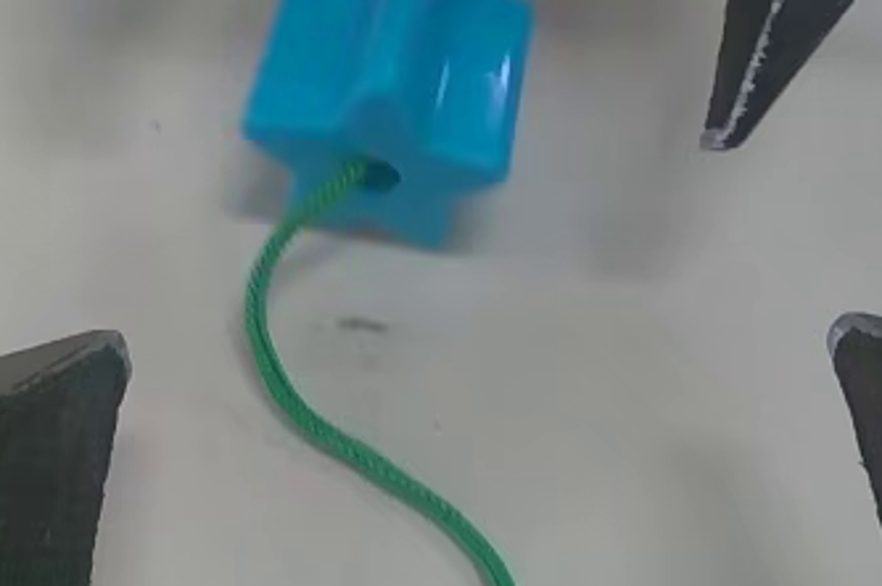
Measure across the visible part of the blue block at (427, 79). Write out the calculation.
Actual size ≈ 3.0 cm
Edge pixels: (269, 45), (519, 99)
Size in pixels = √((519 − 269)² + (99 − 45)²) = 256 px
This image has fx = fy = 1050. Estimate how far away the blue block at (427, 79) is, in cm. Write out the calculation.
Depth = focal length × actual size / size in pixels = 1050 × 3.0 / 256 = 12.3 cm
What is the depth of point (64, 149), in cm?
13.8
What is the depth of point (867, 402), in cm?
9.5
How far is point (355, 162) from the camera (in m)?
0.123
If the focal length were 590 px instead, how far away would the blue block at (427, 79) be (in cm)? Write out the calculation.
Depth = focal length × actual size / size in pixels = 590 × 3.0 / 256 = 6.9 cm
